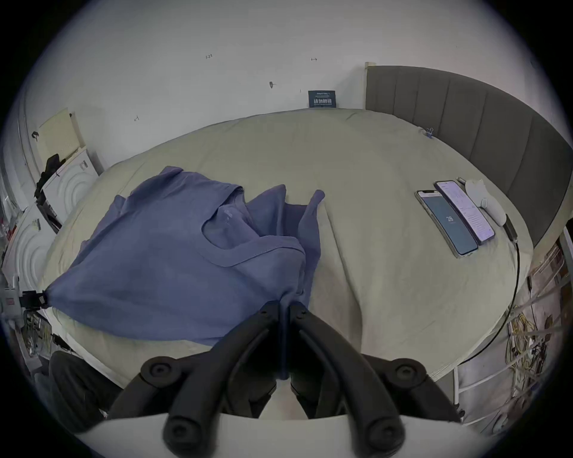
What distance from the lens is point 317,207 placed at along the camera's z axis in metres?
0.241

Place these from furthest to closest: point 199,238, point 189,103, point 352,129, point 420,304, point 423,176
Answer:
point 189,103, point 352,129, point 423,176, point 199,238, point 420,304

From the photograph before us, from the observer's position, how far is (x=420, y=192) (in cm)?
24.6

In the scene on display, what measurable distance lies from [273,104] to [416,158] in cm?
91.2

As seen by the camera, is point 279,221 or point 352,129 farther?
point 352,129

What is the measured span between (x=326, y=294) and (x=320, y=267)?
0.032 m

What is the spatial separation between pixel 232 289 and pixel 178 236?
0.400 ft

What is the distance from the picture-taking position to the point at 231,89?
0.764 metres

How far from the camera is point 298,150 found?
37.9 centimetres

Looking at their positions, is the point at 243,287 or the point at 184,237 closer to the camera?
the point at 243,287

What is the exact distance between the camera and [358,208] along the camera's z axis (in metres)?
0.234

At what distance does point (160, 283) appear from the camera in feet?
0.562

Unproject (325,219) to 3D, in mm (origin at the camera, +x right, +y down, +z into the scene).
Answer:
(52, -13, 226)

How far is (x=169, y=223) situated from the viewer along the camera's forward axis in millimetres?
228

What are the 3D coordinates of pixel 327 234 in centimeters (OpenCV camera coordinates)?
(5.2, 0.7, 21.0)

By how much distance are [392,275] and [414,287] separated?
3.1cm

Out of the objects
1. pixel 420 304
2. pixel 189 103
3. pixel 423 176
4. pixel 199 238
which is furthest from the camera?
pixel 189 103

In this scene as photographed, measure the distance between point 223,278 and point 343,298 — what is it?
12.7 cm

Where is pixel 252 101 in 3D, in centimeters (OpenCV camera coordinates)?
(-20.7, -78.6, 84.2)

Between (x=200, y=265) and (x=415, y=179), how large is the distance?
403mm

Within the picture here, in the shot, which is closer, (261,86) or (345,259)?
(345,259)

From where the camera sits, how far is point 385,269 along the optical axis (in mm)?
169

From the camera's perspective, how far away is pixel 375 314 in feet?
0.456
